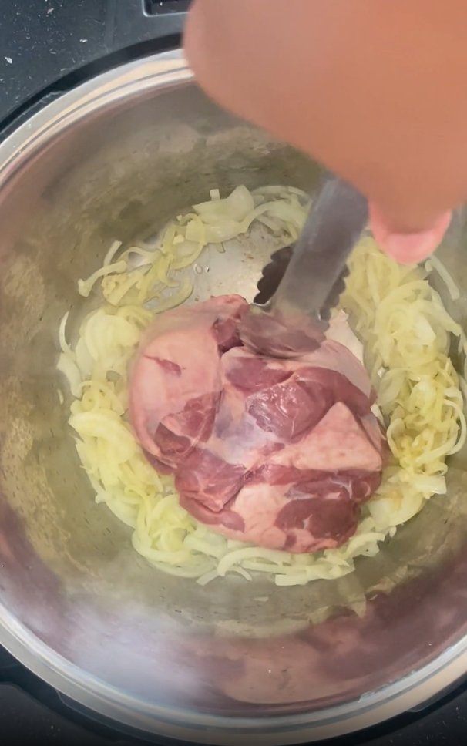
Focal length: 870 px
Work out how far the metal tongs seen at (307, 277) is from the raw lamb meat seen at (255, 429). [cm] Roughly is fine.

roughly 12 centimetres

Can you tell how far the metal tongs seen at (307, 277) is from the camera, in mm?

roughly 333 millimetres

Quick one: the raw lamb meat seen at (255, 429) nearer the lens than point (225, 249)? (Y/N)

Y

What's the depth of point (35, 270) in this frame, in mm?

roughly 417 millimetres

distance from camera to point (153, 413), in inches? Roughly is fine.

roughly 18 inches

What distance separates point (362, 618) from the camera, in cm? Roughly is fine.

roughly 42 centimetres

